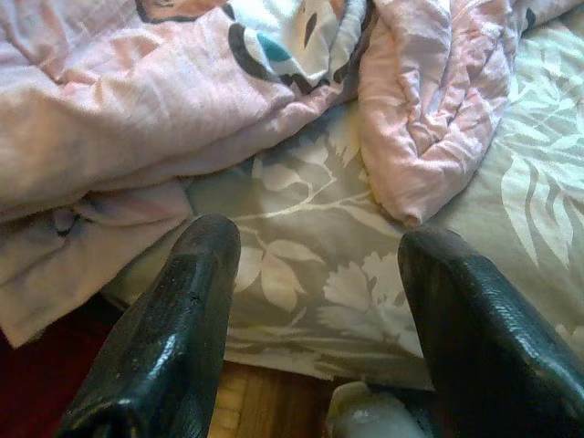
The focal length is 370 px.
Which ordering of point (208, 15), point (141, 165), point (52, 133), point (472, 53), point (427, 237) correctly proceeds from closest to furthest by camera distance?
point (427, 237)
point (52, 133)
point (141, 165)
point (208, 15)
point (472, 53)

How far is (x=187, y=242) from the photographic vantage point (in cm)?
8.3

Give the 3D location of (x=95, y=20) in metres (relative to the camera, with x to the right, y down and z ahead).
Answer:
(-0.160, -0.165, 0.299)

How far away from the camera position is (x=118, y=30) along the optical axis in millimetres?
308

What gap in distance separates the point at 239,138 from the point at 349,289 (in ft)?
0.43

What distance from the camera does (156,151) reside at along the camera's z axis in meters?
0.21

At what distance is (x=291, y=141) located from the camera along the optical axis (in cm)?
28.3

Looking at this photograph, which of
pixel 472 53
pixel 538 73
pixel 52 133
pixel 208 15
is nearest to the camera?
pixel 52 133

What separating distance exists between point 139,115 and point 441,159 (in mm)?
188

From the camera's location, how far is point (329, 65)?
0.856ft

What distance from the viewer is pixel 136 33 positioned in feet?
1.00

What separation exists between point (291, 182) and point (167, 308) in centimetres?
21.3

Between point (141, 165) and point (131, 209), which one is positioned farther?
point (131, 209)

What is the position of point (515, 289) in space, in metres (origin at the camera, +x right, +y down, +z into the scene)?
(0.042, 0.013, 0.066)

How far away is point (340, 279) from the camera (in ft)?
0.86

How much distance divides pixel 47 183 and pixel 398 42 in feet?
0.76

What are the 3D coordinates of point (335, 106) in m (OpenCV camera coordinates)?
(0.036, -0.089, 0.286)

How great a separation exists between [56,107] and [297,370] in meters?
0.35

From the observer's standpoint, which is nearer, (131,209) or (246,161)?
(131,209)

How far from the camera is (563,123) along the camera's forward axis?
290 millimetres

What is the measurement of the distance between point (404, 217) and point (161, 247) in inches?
6.88

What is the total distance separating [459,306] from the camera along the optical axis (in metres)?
0.07

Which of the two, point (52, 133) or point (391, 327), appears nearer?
point (52, 133)
